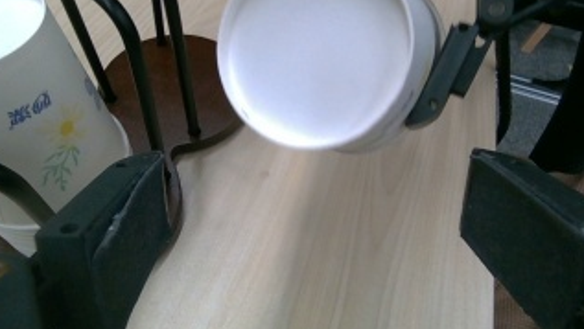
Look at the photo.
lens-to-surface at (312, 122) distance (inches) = 4
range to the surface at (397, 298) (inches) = 9
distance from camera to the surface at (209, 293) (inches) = 8
